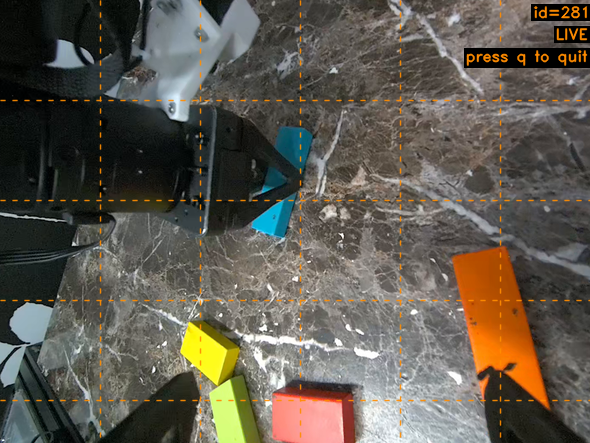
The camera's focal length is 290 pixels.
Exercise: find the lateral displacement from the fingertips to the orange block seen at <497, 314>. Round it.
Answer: 9 centimeters to the right
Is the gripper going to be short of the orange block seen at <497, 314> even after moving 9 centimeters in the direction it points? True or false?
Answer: false
